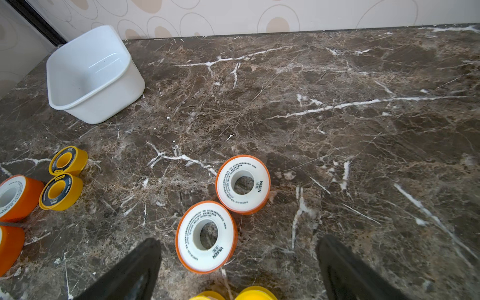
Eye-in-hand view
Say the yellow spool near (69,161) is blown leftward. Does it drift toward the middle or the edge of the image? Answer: The edge
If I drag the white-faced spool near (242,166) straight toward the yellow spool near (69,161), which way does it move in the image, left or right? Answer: Left
